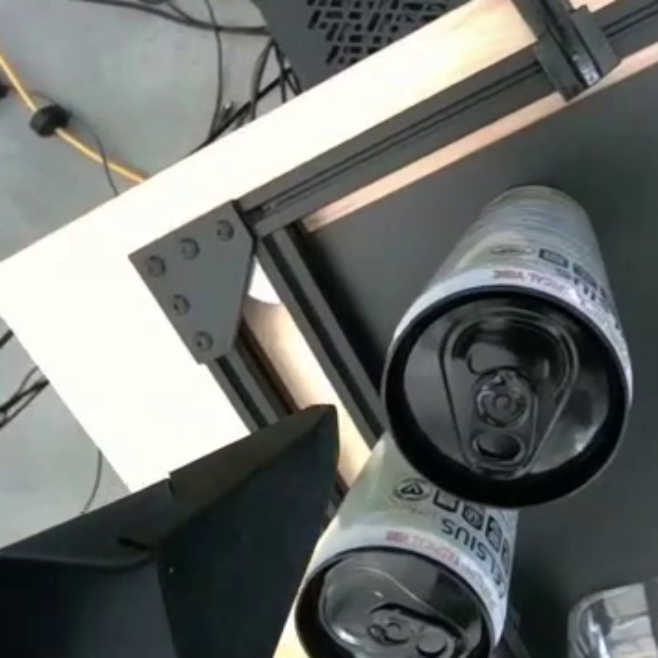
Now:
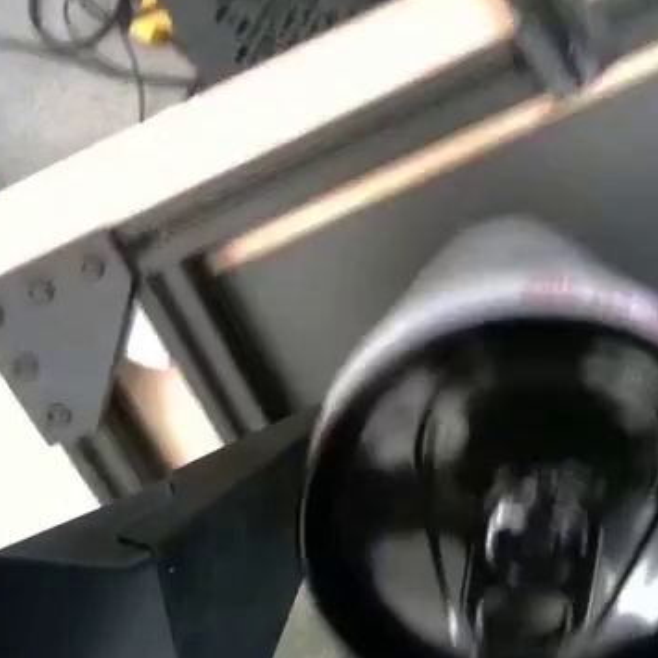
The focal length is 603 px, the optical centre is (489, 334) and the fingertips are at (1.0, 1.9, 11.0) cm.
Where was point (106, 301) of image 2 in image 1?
[235, 256]
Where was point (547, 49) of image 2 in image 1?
[556, 58]
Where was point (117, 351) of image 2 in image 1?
[244, 294]
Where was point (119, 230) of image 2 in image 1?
[240, 203]
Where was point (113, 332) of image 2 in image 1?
[240, 280]
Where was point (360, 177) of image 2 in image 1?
[419, 159]
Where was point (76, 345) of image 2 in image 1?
[214, 290]
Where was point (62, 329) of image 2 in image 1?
[204, 277]
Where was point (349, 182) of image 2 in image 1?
[411, 163]
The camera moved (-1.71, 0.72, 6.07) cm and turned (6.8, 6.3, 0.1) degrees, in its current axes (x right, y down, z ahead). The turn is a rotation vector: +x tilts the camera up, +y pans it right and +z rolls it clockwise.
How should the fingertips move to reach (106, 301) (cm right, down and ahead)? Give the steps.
Match in image 1: (235, 256)
Lens distortion: small
Without the rotation = (235, 256) rotated by (-6.8, -6.3, -0.1) degrees = (155, 326)
Shift in x = 155 − 106 = 49 px
Pixels from centre = 155 − 489 = -334 px
Depth = (focal length × move right − pixels from centre × move ahead) / shift = (603 × (-1.71) − (-334) × 6.07) / 49 = (-1031.13 − (-2027.38)) / 49 = 996.25 / 49 = 20.3 cm
Right of the camera ≈ -13.0 cm
Down from the camera ≈ -1.2 cm
From the fingertips = (right, down, depth) − fingertips = (-13.0, -1.2, 20.3) − (1.0, 1.9, 11.0) = (-14.0, -3.1, 9.3) cm
Is that point where the fingertips would close? no
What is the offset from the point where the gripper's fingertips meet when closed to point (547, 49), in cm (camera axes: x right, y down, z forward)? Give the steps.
Match in image 1: (556, 58)
Lens distortion: small
Without the rotation = (556, 58) rotated by (-6.8, -6.3, -0.1) degrees = (487, 142)
Shift in y = 142 − 49 = 93 px
Pixels from centre = 142 − 334 = -192 px
Depth = (focal length × move down − pixels from centre × move ahead) / shift = (603 × 0.72 − (-192) × 6.07) / 93 = (434.16 − (-1165.44)) / 93 = 1599.6 / 93 = 17.2 cm
Right of the camera = (x − centre x) × depth / focal length = (547 − 489) × 17.2 / 603 = 1.7 cm
Down from the camera = (y − centre y) × depth / focal length = (49 − 334) × 17.2 / 603 = -8.1 cm
From the fingertips = (right, down, depth) − fingertips = (1.7, -8.1, 17.2) − (1.0, 1.9, 11.0) = (0.7, -10.0, 6.2) cm
Is that point where the fingertips would close? no
